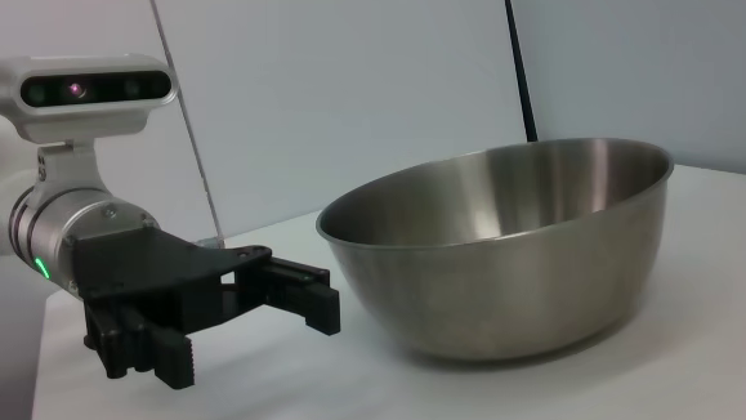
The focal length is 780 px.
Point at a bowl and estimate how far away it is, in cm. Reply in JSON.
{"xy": [508, 253], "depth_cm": 39.8}
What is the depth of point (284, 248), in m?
0.795
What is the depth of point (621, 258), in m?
0.423
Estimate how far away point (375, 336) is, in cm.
53.0
